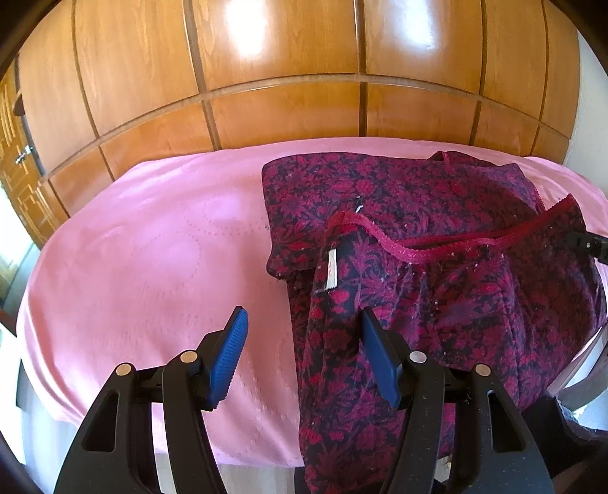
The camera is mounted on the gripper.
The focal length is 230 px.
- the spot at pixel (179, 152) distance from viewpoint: 478 millimetres
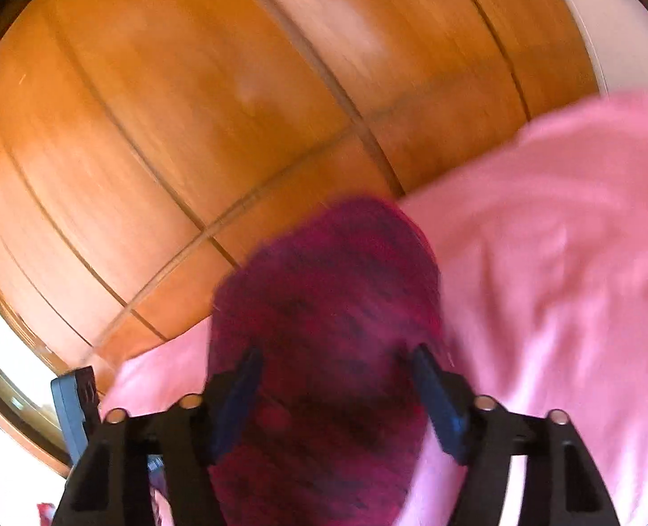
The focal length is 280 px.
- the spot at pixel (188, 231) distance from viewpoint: 454 millimetres
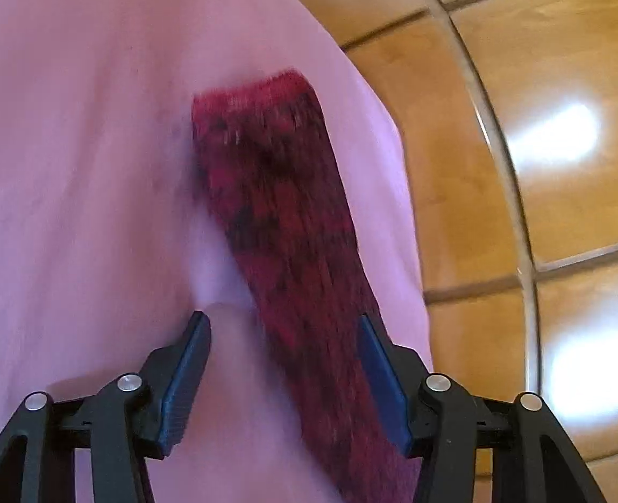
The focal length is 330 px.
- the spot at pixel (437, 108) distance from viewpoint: 355 millimetres
